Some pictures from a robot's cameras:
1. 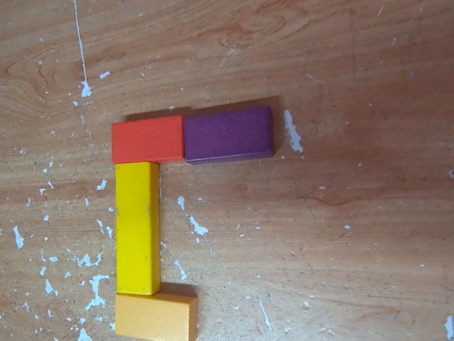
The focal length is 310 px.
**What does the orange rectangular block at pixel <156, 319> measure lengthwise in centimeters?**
Estimated 6.4 cm.

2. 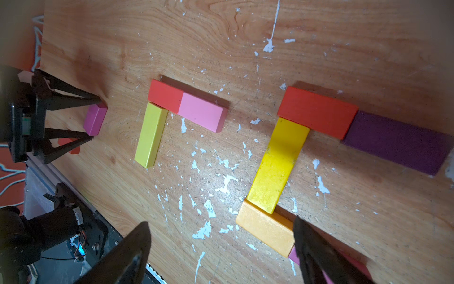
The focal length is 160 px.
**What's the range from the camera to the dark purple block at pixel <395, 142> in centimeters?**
It's roughly 12.3 cm from the lens.

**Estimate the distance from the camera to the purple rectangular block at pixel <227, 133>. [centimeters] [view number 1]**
It's about 20.3 cm away.

